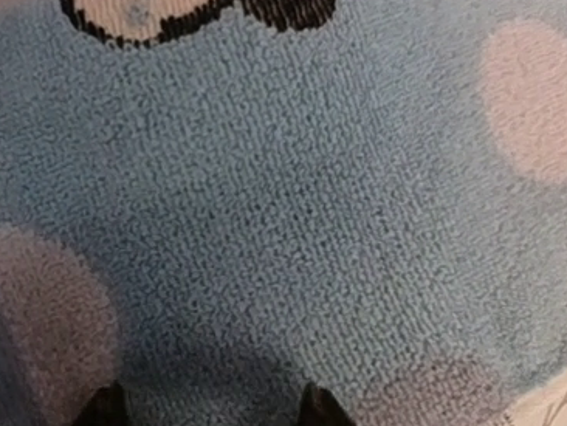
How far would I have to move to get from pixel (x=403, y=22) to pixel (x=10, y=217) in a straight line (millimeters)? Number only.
96
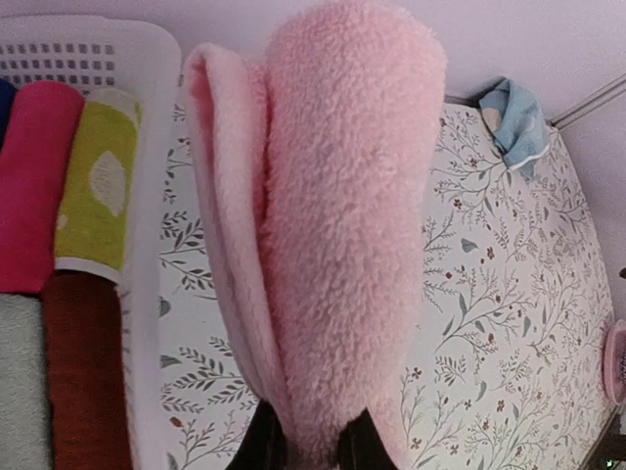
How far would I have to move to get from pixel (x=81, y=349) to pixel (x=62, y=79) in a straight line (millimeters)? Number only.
191
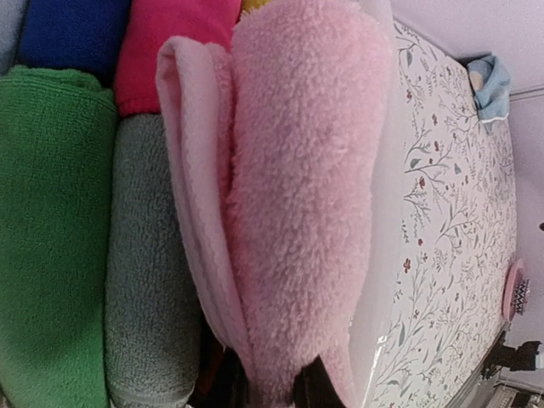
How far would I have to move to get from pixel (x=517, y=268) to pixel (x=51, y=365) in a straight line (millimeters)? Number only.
966
